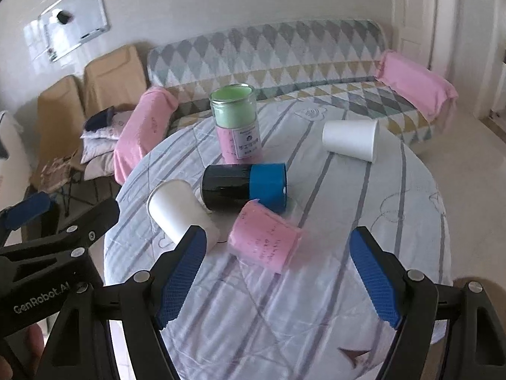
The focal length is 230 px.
1. Not the length, the width: how wide is the pink cup at (x=261, y=235)? Tell me briefly.
About 6.5cm across.
2. The white paper cup at (x=173, y=205) and the striped cloth at (x=254, y=334): which of them is farther from the lens? Answer in a sentence.
The white paper cup is further.
3. For this image, determine the depth of the pink cup at (x=261, y=235). Tell me briefly.
About 22.5cm.
